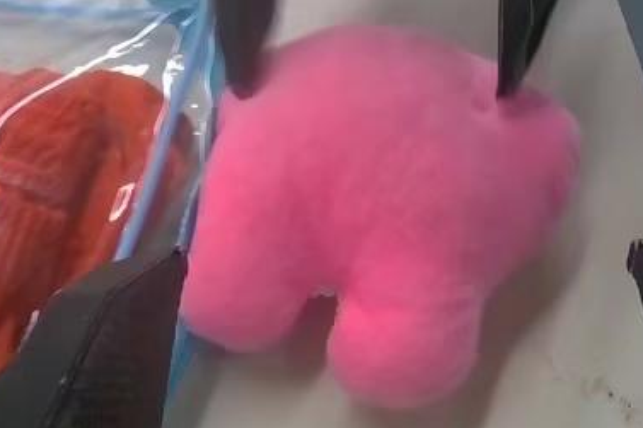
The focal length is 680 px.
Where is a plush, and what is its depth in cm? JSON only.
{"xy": [377, 181], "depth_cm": 15.1}
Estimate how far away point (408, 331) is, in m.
0.152
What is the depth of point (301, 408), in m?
0.173
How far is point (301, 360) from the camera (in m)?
0.178
